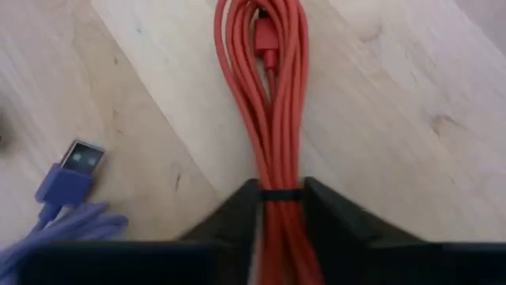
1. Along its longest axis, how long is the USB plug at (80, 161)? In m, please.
About 0.032 metres.
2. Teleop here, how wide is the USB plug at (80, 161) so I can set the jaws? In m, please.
That'd be about 0.016 metres.
